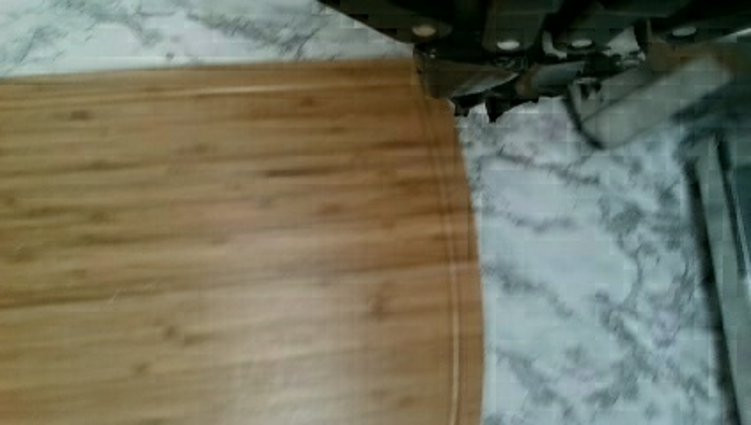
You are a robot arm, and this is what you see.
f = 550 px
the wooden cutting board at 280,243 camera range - 39.0cm
